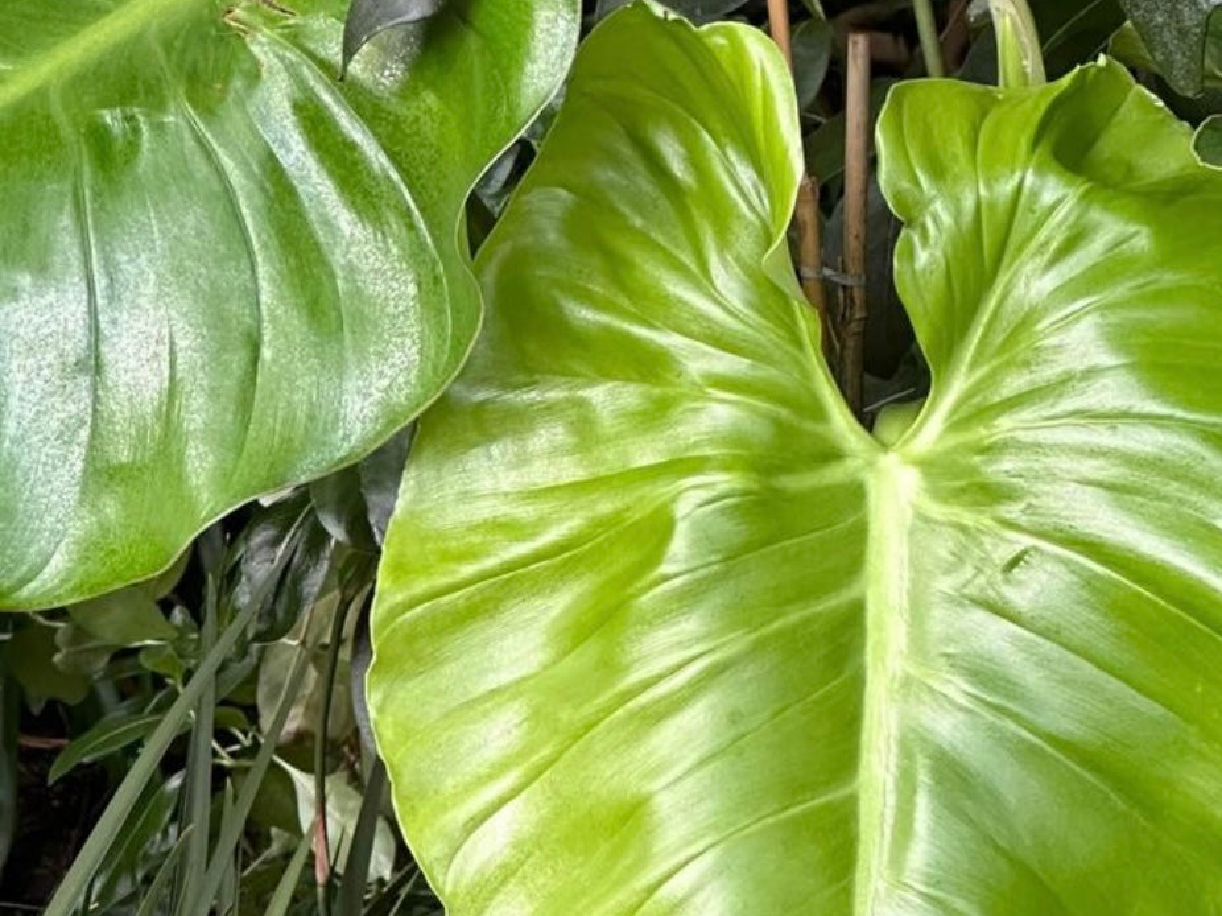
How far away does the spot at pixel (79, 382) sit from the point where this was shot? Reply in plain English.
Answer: Estimated at 849 millimeters.
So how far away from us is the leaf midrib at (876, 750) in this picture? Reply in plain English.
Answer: About 830 millimeters from the camera.
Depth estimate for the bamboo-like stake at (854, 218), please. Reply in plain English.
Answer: That's 959 millimeters.
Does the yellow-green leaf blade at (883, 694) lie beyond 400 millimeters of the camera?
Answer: yep
